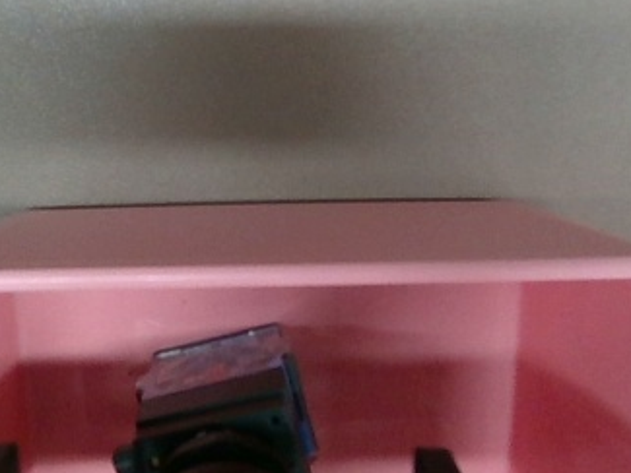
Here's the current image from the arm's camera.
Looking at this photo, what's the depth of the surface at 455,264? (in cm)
around 12.2cm

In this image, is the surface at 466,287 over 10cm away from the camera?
yes

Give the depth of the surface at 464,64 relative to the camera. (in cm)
around 18.1cm

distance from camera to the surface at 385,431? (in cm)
around 20.5cm

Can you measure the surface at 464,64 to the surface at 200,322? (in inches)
around 3.6in

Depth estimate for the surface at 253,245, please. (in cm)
around 13.8cm

